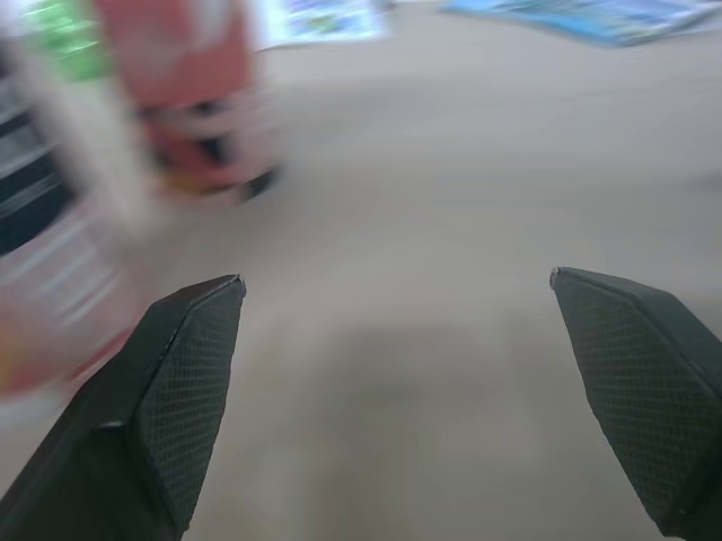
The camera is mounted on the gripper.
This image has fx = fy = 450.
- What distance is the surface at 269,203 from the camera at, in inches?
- About 9.3in.
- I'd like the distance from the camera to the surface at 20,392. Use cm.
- Roughly 13.8cm.
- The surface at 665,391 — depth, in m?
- I'd estimate 0.065m.
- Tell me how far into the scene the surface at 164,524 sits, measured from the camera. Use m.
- I'd estimate 0.064m.
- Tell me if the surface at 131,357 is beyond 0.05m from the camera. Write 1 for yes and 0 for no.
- 1
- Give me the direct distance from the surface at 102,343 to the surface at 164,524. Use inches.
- My estimate is 3.8in.
